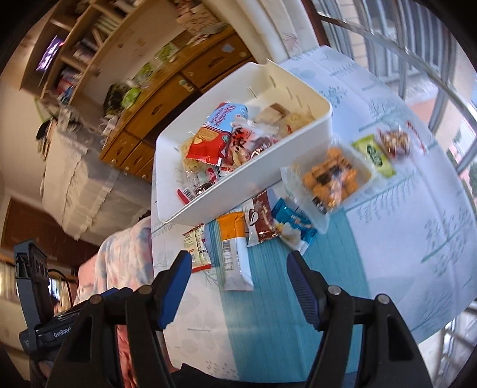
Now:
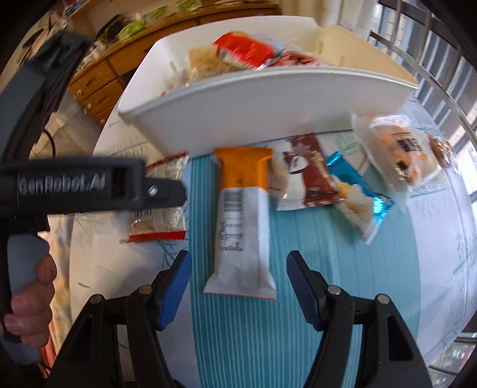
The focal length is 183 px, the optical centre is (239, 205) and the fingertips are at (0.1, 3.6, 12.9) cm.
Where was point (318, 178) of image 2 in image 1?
[263, 226]
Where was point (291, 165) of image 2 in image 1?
[251, 220]
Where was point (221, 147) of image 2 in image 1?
[218, 216]
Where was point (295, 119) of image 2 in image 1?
[247, 189]
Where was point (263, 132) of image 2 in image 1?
[234, 202]
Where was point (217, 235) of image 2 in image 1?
[223, 264]
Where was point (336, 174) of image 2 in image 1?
[276, 217]
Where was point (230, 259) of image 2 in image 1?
[229, 274]
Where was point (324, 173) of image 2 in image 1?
[266, 221]
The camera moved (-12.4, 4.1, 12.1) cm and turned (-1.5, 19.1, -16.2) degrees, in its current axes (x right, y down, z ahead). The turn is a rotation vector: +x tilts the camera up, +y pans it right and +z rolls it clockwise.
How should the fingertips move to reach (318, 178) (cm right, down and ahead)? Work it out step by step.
In image 1: (263, 226)
Lens distortion: small
Corrected for the turn = (263, 226) rotated by (1.5, -19.1, 16.2) degrees = (196, 219)
Parallax in x = 196 - 318 = -122 px
Pixels from centre = 196 - 239 = -43 px
Depth = (focal length * move right - pixels from centre * move ahead) / parallax = (183 * (-12.4) - (-43) * 12.1) / (-122) = (-2269.2 - (-520.3)) / (-122) = -1748.9 / (-122) = 14.3 cm
Right of the camera: about 6.7 cm
Down from the camera: about -2.2 cm
Offset = (right, down, depth) - fingertips = (6.7, -2.2, 14.3) - (0.1, 3.6, 12.9) = (6.6, -5.8, 1.4) cm
Would the fingertips close on that exact spot? no
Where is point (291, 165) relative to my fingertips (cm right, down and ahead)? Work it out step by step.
In image 1: (251, 220)
Lens distortion: small
Corrected for the turn = (251, 220) rotated by (1.5, -19.1, 16.2) degrees = (185, 210)
Parallax in x = 185 - 291 = -106 px
Pixels from centre = 185 - 239 = -54 px
Depth = (focal length * move right - pixels from centre * move ahead) / parallax = (183 * (-12.4) - (-54) * 12.1) / (-106) = (-2269.2 - (-653.4)) / (-106) = -1615.8 / (-106) = 15.2 cm
Right of the camera: about 4.6 cm
Down from the camera: about -3.5 cm
Offset = (right, down, depth) - fingertips = (4.6, -3.5, 15.2) - (0.1, 3.6, 12.9) = (4.5, -7.1, 2.3) cm
Would the fingertips close on that exact spot? no
